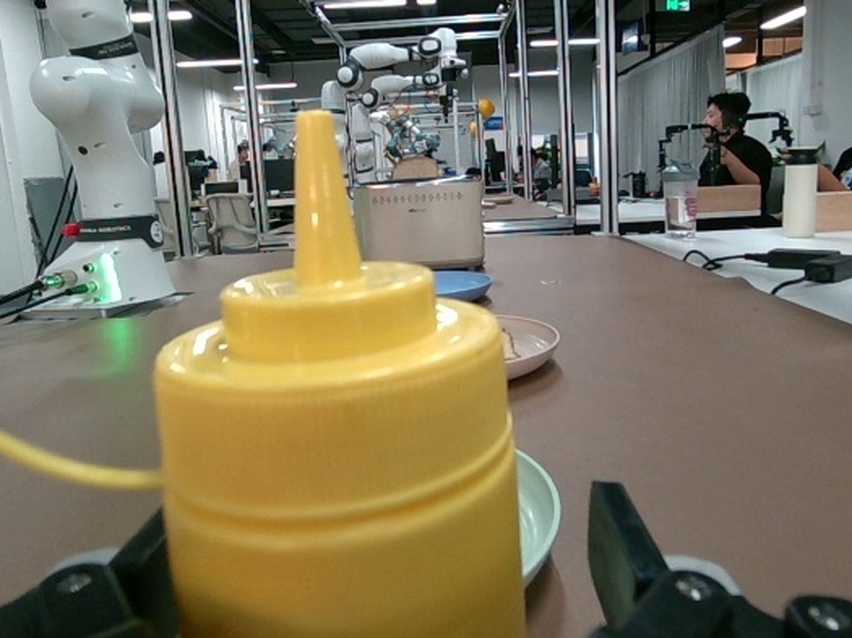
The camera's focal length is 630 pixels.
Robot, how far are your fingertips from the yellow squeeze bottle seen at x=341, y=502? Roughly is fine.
8 centimeters.
